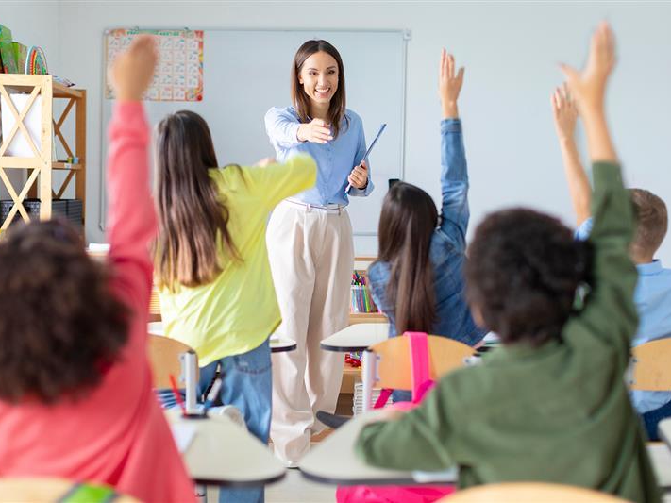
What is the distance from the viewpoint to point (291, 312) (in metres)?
3.51

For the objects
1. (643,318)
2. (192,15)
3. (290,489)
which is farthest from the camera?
(192,15)

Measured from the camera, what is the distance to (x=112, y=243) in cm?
145

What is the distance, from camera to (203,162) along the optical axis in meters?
2.28

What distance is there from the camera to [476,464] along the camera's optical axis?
4.32 feet

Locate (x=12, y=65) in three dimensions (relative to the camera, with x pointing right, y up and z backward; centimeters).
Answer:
(-170, 98, -453)

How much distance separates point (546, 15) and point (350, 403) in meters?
2.86

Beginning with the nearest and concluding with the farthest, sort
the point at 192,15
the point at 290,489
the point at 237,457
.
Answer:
1. the point at 237,457
2. the point at 290,489
3. the point at 192,15

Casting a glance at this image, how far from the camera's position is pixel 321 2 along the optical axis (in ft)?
18.1

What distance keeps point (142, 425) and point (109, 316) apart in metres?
0.22

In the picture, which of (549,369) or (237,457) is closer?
(549,369)

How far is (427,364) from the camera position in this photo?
209cm

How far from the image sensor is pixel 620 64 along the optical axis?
18.4 ft

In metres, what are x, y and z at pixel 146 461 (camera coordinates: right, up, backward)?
(-0.30, -0.33, -1.35)

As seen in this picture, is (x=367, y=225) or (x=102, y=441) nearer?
(x=102, y=441)

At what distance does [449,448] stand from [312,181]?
125 cm

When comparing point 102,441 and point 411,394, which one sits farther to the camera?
point 411,394

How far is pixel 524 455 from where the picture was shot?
128 centimetres

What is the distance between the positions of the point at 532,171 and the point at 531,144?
6.8 inches

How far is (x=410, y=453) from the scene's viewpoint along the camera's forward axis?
1355mm

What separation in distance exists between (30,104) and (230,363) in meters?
2.50

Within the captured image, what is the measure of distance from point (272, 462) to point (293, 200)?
2.10 m

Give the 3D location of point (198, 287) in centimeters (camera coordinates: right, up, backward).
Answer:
(-37, -10, -233)
